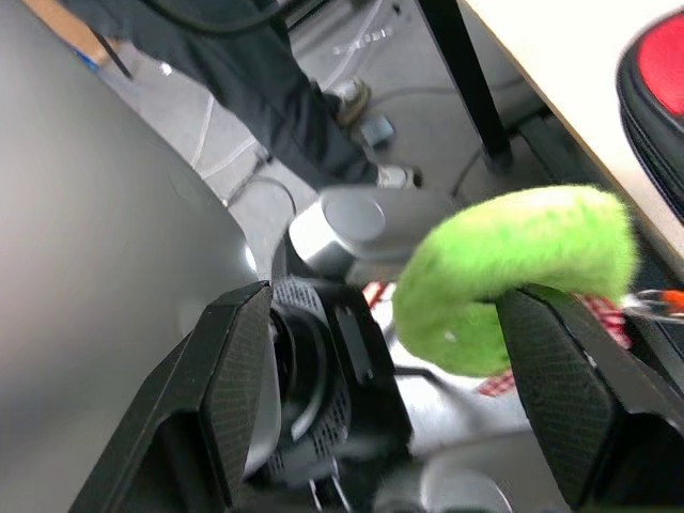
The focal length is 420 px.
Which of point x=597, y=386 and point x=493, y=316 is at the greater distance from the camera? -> Point x=493, y=316.
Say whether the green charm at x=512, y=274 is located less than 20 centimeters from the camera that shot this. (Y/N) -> Y.
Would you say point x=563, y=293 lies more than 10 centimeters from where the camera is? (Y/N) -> N.
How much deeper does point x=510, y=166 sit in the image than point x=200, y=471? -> 93.2 centimeters.
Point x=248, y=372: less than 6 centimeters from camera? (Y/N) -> N.
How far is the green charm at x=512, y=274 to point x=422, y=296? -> 2.3 centimeters.
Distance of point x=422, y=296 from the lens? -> 10.6 centimeters.
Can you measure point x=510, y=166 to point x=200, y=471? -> 106.0 centimeters.
